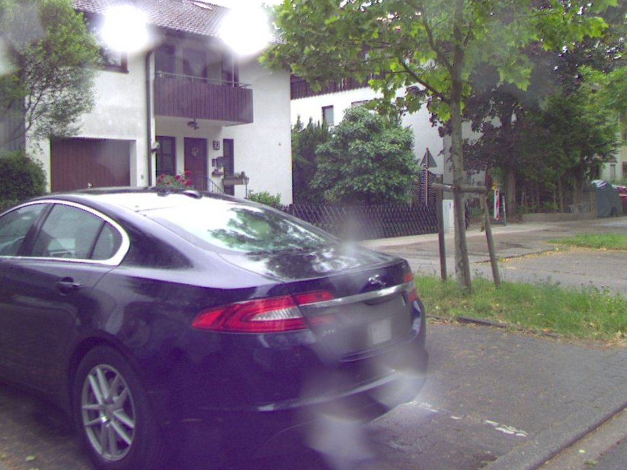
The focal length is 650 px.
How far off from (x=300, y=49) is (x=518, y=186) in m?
20.1

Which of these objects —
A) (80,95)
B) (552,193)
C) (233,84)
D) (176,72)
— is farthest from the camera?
(552,193)

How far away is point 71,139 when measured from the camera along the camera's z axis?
15.6 meters

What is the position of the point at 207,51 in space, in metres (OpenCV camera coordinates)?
(-3.35, -5.57, 20.05)

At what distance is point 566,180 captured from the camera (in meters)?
28.7

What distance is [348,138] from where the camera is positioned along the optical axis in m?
21.4

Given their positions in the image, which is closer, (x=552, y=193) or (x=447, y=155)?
(x=552, y=193)

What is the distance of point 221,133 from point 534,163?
1271 cm

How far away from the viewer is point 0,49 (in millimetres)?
10729

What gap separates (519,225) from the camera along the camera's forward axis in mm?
23262

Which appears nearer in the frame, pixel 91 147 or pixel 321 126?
pixel 91 147

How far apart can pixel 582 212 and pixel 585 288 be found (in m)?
21.2

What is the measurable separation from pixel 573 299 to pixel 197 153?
46.8 ft

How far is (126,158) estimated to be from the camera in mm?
16853

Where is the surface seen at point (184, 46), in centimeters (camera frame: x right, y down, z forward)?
(-397, -556, 1940)

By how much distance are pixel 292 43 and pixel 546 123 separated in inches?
846

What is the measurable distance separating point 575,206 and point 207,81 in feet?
55.7

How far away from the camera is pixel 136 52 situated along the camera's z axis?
16.6m

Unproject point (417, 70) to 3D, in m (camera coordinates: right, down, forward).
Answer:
(1.31, -2.05, 8.61)

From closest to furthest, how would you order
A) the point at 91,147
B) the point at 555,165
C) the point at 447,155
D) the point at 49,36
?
1. the point at 49,36
2. the point at 91,147
3. the point at 555,165
4. the point at 447,155

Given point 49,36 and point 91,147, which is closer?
point 49,36

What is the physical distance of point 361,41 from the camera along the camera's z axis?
335 inches

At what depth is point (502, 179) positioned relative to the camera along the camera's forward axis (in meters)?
28.4
